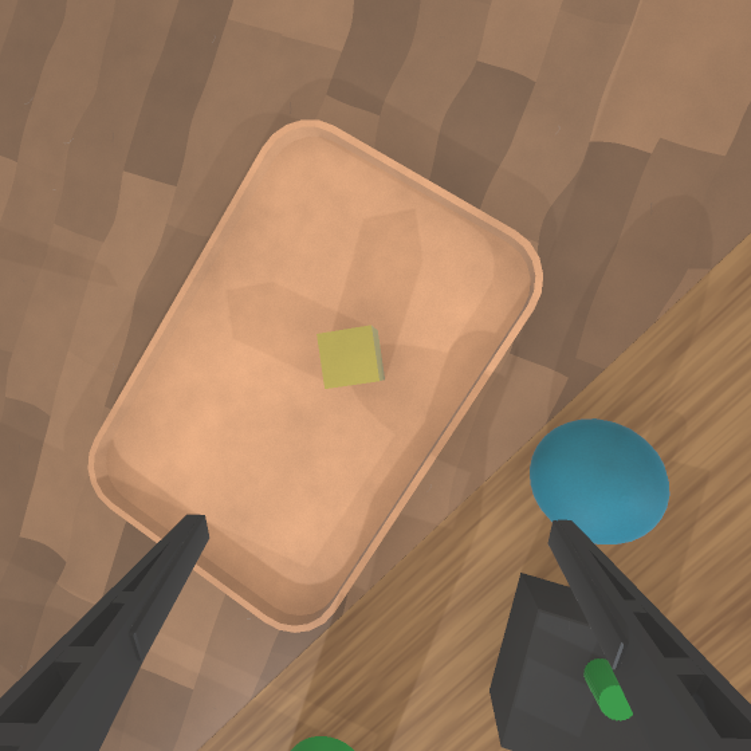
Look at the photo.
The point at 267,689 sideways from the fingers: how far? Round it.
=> left: 7 cm
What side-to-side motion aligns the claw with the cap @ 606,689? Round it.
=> right: 10 cm
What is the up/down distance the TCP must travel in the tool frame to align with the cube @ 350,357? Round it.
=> up: 2 cm
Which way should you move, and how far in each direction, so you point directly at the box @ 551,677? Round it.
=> right: 8 cm; down: 11 cm
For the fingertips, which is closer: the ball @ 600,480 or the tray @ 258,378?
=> the ball
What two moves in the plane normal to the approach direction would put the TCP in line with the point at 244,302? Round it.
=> left: 8 cm; up: 4 cm
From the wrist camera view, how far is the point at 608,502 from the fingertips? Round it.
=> 10 cm
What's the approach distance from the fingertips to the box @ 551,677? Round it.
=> 3 cm
